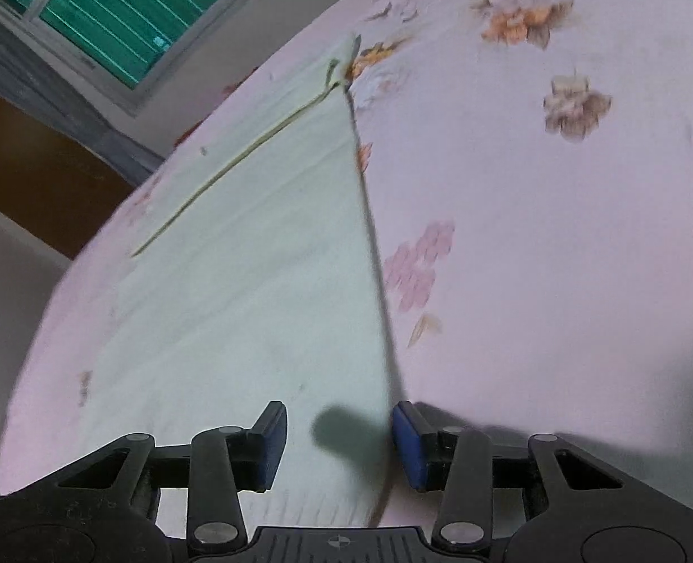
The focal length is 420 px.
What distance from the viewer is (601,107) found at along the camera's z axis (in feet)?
0.559

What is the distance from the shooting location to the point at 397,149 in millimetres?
265

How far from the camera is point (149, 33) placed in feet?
5.888

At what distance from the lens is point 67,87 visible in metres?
1.756

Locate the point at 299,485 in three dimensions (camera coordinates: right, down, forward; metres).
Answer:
(-0.021, 0.091, 0.171)

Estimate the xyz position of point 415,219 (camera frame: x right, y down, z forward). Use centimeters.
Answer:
(3.6, -3.3, 21.7)

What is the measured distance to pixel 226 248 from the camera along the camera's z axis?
0.350 meters

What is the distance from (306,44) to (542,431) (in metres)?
0.676

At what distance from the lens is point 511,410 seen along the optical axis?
133 mm

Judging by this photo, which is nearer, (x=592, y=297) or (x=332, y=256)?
(x=592, y=297)

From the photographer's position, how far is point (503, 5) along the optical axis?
0.955ft

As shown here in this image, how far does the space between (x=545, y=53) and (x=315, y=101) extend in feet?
0.834

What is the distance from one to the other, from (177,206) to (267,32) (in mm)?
1784

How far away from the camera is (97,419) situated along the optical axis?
36.9 cm

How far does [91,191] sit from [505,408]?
2.763 metres

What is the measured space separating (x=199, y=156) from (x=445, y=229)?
53.8 centimetres

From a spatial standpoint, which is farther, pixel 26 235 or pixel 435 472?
pixel 26 235

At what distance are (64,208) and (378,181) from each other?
2.789 metres

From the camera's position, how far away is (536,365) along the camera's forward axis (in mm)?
136

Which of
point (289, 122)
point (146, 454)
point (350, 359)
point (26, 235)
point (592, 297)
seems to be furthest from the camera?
point (26, 235)

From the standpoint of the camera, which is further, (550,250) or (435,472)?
(550,250)

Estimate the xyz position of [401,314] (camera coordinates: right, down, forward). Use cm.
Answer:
(2.5, 1.5, 18.9)

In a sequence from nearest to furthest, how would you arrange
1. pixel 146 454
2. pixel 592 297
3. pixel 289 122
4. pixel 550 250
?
pixel 146 454 → pixel 592 297 → pixel 550 250 → pixel 289 122
